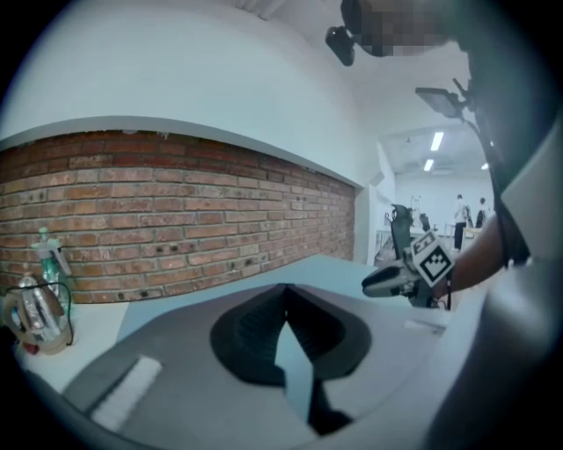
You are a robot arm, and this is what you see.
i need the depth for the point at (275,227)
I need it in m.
about 0.771 m
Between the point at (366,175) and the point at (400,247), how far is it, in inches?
about 37.6 in
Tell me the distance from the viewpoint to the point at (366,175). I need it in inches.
about 57.1 in
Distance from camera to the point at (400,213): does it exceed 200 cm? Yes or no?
no
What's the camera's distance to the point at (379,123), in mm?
about 1262 mm
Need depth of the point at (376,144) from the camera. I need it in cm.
about 132.6 cm
